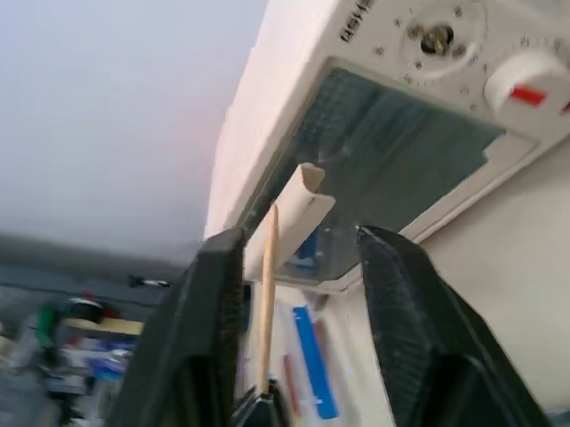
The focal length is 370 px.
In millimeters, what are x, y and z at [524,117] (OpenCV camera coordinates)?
(142, -57, 216)

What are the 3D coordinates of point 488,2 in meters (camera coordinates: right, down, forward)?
(0.098, -0.102, 0.174)

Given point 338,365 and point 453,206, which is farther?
point 338,365

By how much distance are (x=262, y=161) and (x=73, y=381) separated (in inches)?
41.41

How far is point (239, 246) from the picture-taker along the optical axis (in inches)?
3.38

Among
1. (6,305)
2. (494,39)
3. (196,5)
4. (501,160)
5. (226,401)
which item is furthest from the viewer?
(6,305)

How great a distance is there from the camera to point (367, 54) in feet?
0.663

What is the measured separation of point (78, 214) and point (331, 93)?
2.577 feet

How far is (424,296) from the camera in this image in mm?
65

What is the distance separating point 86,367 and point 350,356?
0.867 metres

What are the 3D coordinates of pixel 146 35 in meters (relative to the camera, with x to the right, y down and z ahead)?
(-0.167, -0.215, 0.438)

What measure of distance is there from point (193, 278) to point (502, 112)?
0.682 ft

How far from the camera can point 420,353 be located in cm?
6.2

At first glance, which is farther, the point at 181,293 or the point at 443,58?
the point at 443,58

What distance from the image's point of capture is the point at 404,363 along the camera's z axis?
2.69 inches

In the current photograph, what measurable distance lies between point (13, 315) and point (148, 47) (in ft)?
2.720

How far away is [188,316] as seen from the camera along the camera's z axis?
6.2cm

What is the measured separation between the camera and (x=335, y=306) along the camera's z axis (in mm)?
495

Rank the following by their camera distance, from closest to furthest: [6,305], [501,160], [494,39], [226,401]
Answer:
[226,401] < [494,39] < [501,160] < [6,305]

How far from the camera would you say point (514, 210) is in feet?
0.915

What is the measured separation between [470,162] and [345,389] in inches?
11.54

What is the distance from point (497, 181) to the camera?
268 mm

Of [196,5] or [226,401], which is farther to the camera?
[196,5]
